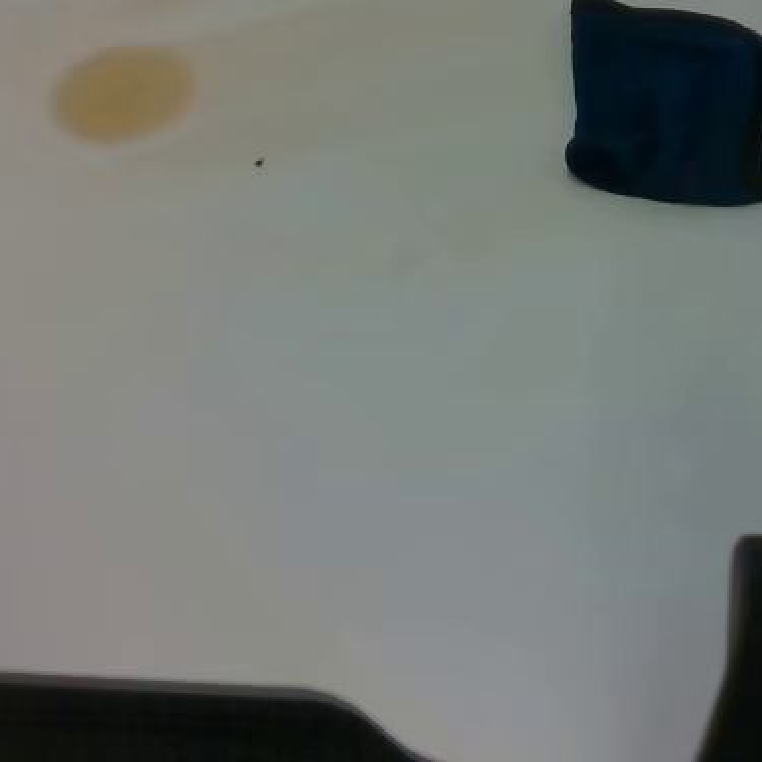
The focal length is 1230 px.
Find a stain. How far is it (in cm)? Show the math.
Location: (122, 92)
Endpoints: (55, 94), (192, 94)
Size in the image = 192 − 55 = 137 px
Physical size ≈ 6.7 cm
Depth = focal length × physical size ÷ size in the image = 1230 × 6.7 ÷ 137 = 60.2 cm
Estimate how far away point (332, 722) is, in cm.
45.3
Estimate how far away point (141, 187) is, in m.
0.585
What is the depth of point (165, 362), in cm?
53.4
